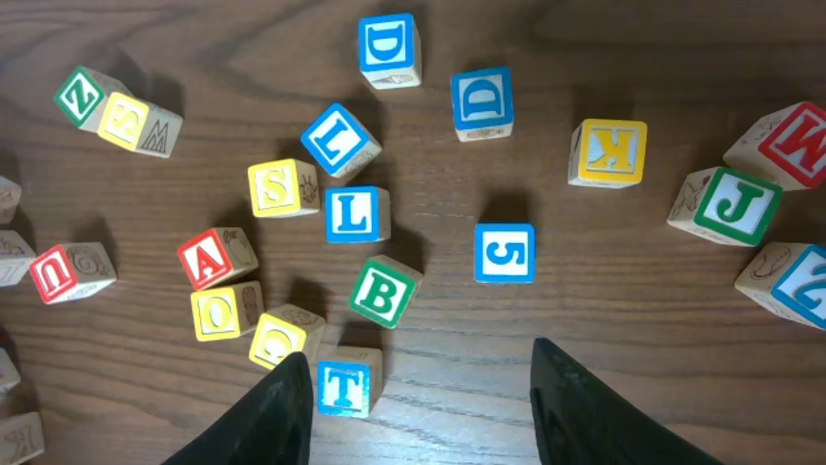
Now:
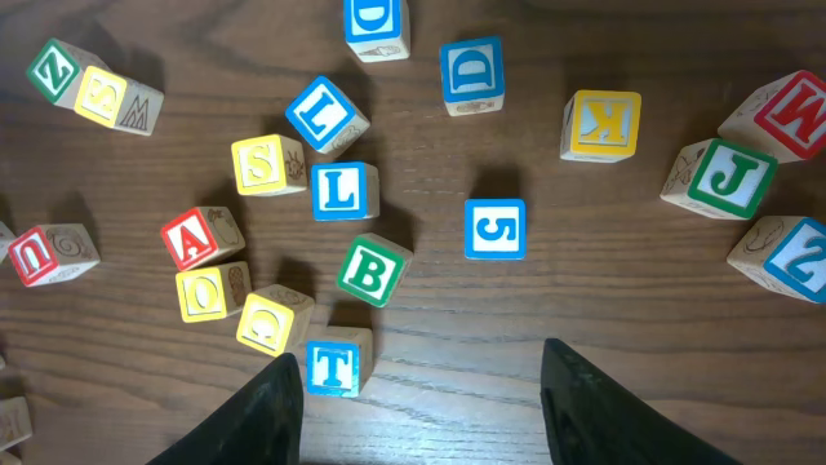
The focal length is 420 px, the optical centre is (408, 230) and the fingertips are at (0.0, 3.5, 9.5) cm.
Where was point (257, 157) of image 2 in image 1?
[272, 181]
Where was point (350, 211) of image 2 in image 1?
[362, 234]
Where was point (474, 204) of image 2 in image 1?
[483, 229]
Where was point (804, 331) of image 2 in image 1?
[814, 357]
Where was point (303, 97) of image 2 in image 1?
[318, 123]
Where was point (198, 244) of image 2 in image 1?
[213, 265]
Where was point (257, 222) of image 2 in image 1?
[270, 243]
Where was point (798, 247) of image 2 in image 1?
[805, 274]
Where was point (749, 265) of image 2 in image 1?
[756, 291]
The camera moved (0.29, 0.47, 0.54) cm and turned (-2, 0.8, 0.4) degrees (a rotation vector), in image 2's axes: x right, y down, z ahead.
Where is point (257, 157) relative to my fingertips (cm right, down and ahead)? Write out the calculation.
Same point in image 1: (272, 181)
Lens distortion: small
Without the rotation = (272, 181) rotated by (2, -0.8, -0.4) degrees = (264, 167)
Shift in y = 167 - 157 = 10 px
Pixels from centre = 167 - 230 = -63 px
Depth = (focal length · move down - pixels from centre · move ahead) / shift = (420 · 0.47 - (-63) · 0.54) / 10 = (197.4 - (-34.02)) / 10 = 231.42 / 10 = 23.1 cm
Right of the camera = (x - centre x) · depth / focal length = (257 - 408) · 23.1 / 420 = -8.3 cm
Down from the camera = (y - centre y) · depth / focal length = (157 - 230) · 23.1 / 420 = -4.0 cm
Offset = (right, down, depth) - fingertips = (-8.3, -4.0, 23.1) - (0.0, 3.5, 9.5) = (-8.3, -7.5, 13.6) cm
If I closed now, would that point be between the fingertips? no
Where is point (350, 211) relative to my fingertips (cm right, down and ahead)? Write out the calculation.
Same point in image 1: (362, 234)
Lens distortion: small
Without the rotation = (362, 234) rotated by (2, -0.8, -0.4) degrees = (356, 220)
Shift in y = 220 - 211 = 9 px, too small to triangulate
Depth by eye ≈ 22.4 cm
Right of the camera = (x - centre x) · depth / focal length = (350 - 408) · 22.4 / 420 = -3.1 cm
Down from the camera = (y - centre y) · depth / focal length = (211 - 230) · 22.4 / 420 = -1.0 cm
Offset = (right, down, depth) - fingertips = (-3.1, -1.0, 22.4) - (0.0, 3.5, 9.5) = (-3.1, -4.5, 12.9) cm
If I closed now, would that point be between the fingertips? no
